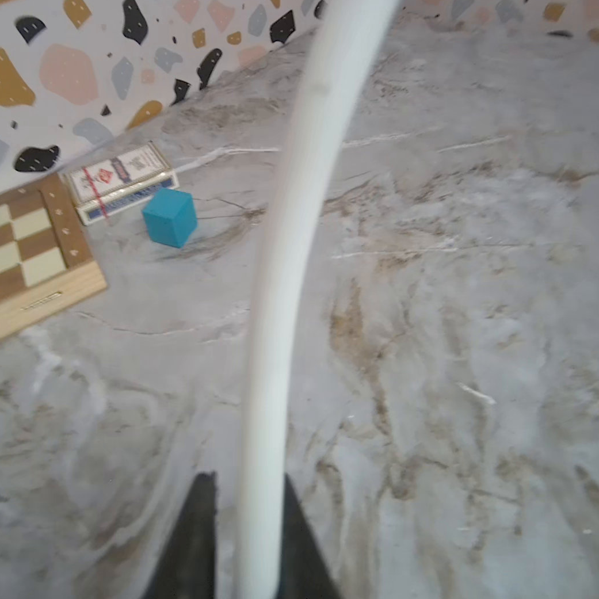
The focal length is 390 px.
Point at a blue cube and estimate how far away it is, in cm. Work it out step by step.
Location: (170, 217)
Edges: (143, 209), (197, 225)
Apparent size = sqrt((197 - 143)^2 + (225 - 209)^2) = 56 px
True size ≈ 4.3 cm
Depth = focal length * true size / apparent size = 390 * 4.3 / 56 = 29.9 cm
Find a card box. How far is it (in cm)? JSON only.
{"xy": [121, 183], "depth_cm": 33.1}
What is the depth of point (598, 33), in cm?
48.3
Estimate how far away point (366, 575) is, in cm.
16.2
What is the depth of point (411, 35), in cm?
52.4
